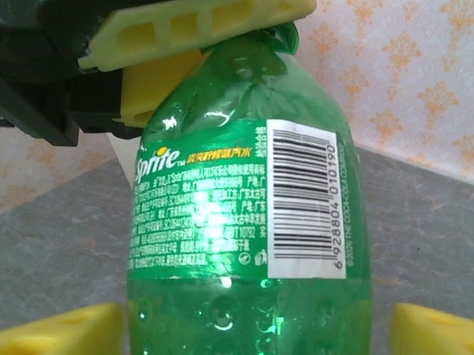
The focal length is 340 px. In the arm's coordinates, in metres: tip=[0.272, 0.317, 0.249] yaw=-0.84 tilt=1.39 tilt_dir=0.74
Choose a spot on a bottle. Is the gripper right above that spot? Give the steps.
Bottle: at (246, 248)
Where the gripper would land: (258, 319)
Error right in the picture ≈ 0.000 m
Error up in the picture ≈ -0.006 m, after correcting for the viewing angle (in raw pixels, the point is above the landing spot)
Picture right, in the arm's axes = (cos(yaw), sin(yaw)) = (cos(-0.84), sin(-0.84)) = (0.667, -0.745)
Picture up, in the arm's axes = (-sin(yaw), cos(yaw)) = (0.745, 0.667)
Move = error right × picture right + error up × picture up = 0.000 × (0.667, -0.745) + (-0.006) × (0.745, 0.667) = (-0.004, -0.004) m
Goal = tip + move = (0.272, 0.317) + (-0.004, -0.004) = (0.268, 0.313) m
Distance to move = √((-0.004)² + (-0.004)²) = 0.006 m
Lined up (within 0.02 m)? 0.006 < 0.02, so yes
